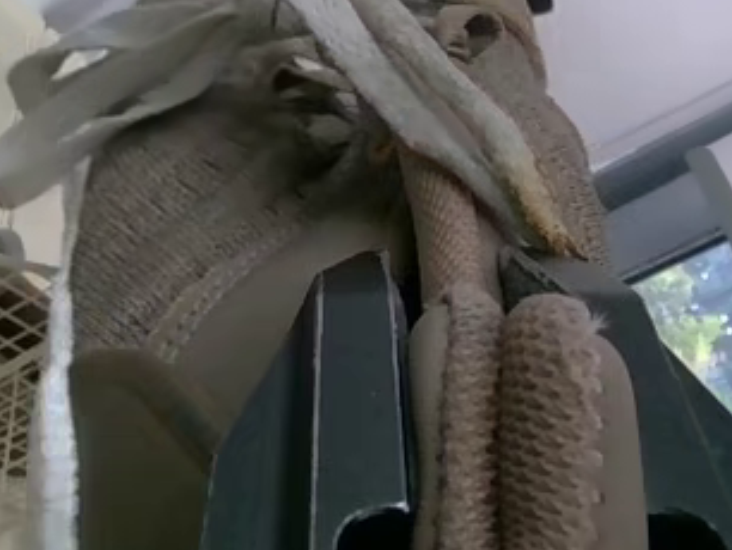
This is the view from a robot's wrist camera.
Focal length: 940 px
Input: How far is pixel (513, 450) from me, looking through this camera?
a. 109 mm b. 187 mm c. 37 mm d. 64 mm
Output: d
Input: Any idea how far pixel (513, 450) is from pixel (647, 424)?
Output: 10 mm.
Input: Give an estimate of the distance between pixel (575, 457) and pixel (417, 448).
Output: 11 mm.
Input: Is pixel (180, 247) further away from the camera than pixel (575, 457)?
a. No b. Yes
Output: b
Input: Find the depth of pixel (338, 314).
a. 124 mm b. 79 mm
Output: b
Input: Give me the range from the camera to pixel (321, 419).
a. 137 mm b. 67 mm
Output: b
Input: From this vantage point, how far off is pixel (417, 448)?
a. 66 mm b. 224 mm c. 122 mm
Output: a
